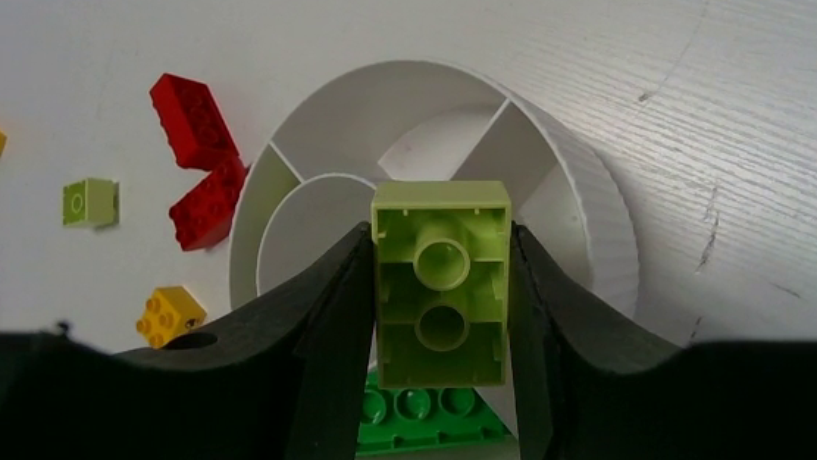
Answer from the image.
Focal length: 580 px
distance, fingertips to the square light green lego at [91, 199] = 14.6 inches
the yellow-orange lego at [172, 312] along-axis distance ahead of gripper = 3.0 inches
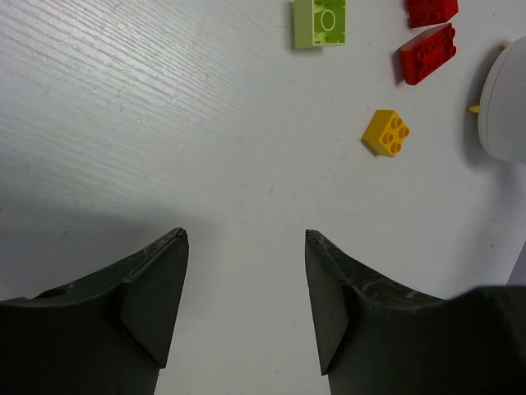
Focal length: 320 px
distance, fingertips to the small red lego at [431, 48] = 10.3 inches
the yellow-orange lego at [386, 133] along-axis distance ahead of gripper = 5.7 inches
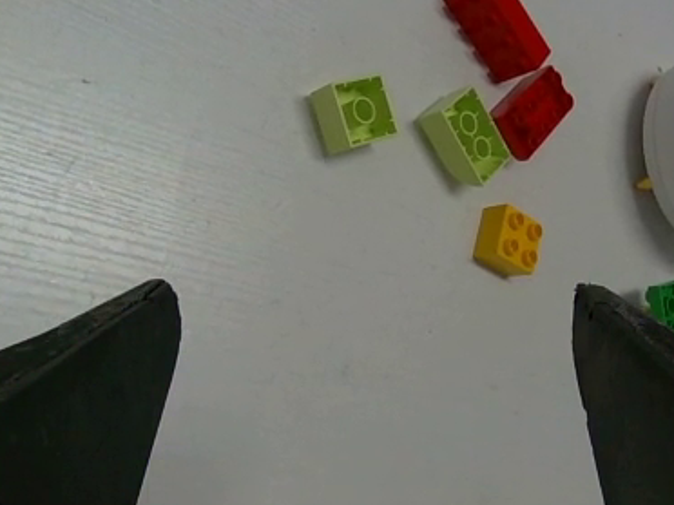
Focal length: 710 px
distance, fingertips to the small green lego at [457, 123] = 9.8 inches
